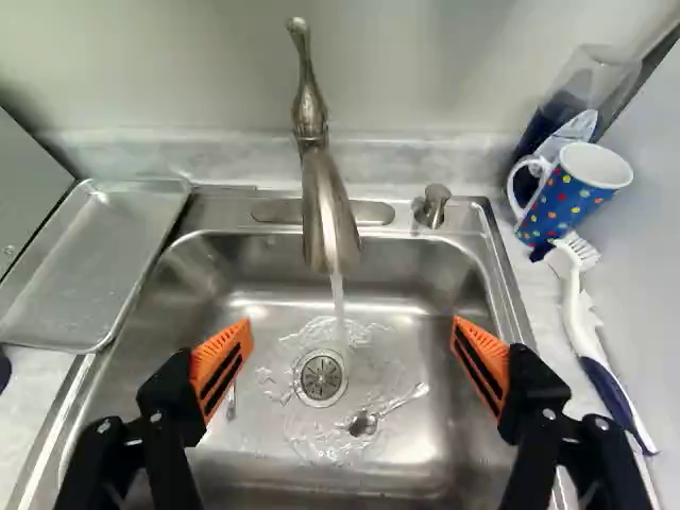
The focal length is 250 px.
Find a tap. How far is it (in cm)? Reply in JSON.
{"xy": [332, 244], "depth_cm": 20.1}
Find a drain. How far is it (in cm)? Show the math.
Position in the image: (320, 374)
Endpoints: (295, 378), (344, 378)
Size in the image = 344 - 295 = 49 px
Physical size ≈ 9.7 cm
Distance = focal length × physical size / size in the image = 250 × 9.7 / 49 = 49.5 cm
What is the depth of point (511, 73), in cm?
33.6
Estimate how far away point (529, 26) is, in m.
0.289
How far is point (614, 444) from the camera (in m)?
0.088
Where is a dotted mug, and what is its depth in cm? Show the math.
Position in the image: (587, 174)
Endpoints: (540, 158), (585, 216)
Size in the image = √((585 - 540)² + (216 - 158)²) = 73 px
Physical size ≈ 9.6 cm
Distance = focal length × physical size / size in the image = 250 × 9.6 / 73 = 32.9 cm
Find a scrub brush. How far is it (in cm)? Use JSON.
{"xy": [575, 255], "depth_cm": 34.2}
